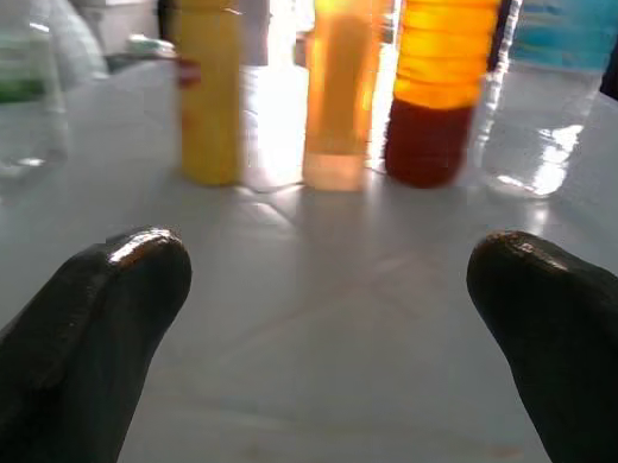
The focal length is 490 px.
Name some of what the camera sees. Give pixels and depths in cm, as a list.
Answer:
- yellow bottle (208, 71): 30.9 cm

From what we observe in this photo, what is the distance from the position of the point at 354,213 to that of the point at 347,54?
0.334ft

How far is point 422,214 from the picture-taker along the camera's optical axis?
31.8 centimetres

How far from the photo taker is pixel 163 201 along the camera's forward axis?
0.309m

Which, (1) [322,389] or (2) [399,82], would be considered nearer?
(1) [322,389]

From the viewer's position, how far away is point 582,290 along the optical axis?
0.072 metres

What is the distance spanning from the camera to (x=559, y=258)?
80 millimetres

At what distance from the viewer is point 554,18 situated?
1.008 feet

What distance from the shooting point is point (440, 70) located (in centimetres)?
32.5

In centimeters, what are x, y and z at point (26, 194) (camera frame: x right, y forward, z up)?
(-17.7, 29.8, 2.3)

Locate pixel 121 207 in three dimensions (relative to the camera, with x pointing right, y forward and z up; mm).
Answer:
(-116, 297, 15)

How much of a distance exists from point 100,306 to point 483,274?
0.229 feet

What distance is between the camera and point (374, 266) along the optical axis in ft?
0.837

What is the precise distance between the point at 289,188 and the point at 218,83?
86 mm

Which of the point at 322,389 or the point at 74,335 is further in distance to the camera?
the point at 322,389

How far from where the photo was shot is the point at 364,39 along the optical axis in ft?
0.997

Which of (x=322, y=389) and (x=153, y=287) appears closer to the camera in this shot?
(x=153, y=287)
